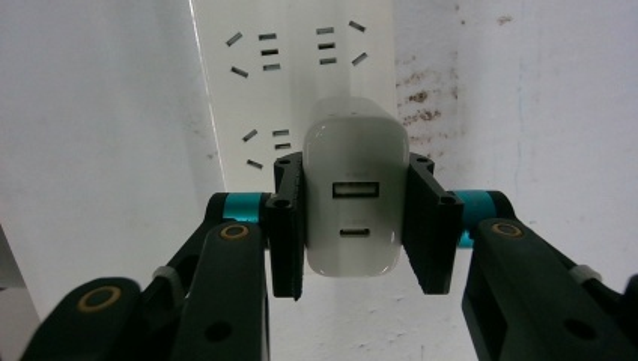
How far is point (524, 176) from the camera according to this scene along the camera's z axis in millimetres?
202

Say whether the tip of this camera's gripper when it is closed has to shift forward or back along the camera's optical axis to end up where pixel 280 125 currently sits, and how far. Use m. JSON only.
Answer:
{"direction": "forward", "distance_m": 0.041}

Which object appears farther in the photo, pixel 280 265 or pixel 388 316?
pixel 388 316

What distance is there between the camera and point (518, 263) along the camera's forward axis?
0.06m

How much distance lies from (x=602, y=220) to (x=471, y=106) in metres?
0.12

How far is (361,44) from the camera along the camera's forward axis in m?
0.15

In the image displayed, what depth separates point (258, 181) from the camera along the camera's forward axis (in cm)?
15.9

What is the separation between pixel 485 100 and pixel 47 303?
0.29 m

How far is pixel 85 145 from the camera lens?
0.17m

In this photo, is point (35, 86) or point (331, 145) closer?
point (331, 145)

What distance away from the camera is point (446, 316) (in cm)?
22.4

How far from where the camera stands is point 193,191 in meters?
0.19

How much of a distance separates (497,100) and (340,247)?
0.14 meters

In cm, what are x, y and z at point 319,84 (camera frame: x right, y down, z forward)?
(0.1, -4.4, 15.0)

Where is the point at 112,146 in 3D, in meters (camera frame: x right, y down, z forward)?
(-0.112, -0.018, 0.176)

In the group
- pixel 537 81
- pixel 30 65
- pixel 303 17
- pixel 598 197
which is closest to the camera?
pixel 303 17

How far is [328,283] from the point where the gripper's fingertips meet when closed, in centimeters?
11.5

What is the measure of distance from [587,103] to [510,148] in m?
0.05

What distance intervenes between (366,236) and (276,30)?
0.10 metres

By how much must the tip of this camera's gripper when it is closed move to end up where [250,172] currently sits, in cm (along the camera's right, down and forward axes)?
(-4.2, -1.0, 4.6)

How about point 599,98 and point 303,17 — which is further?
point 599,98

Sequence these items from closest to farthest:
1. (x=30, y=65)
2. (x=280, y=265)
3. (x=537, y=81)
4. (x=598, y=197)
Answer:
(x=280, y=265) < (x=30, y=65) < (x=537, y=81) < (x=598, y=197)

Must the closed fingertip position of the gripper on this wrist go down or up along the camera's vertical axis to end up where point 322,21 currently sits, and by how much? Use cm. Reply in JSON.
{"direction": "up", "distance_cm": 7.5}

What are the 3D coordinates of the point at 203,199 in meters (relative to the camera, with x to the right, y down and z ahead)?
(-0.066, 0.011, 0.188)

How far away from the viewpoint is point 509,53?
7.13 inches

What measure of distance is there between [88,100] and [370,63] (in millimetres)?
145

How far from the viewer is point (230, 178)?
0.16 m
